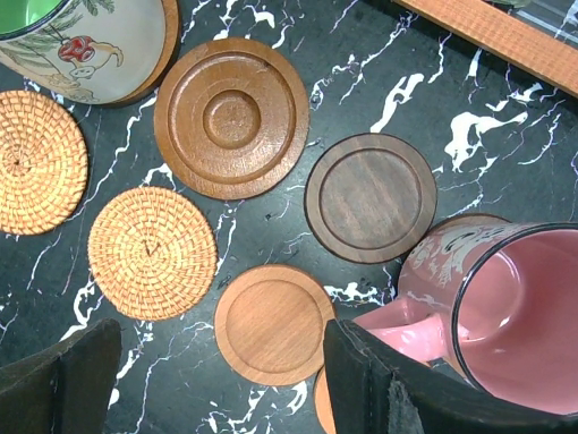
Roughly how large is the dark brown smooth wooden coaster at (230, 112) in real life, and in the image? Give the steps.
True size ≈ 10.8 cm
Edges: (231, 39), (231, 198)
Size in pixels = 198 - 39 = 159 px
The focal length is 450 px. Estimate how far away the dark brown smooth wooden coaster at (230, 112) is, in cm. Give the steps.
Distance from the camera = focal length × true size / size in pixels = 450 × 10.8 / 159 = 30.6 cm
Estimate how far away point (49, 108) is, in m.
0.326
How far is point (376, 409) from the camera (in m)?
0.095
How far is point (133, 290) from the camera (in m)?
0.334
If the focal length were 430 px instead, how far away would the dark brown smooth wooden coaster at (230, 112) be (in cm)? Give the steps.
Distance from the camera = focal length × true size / size in pixels = 430 × 10.8 / 159 = 29.2 cm
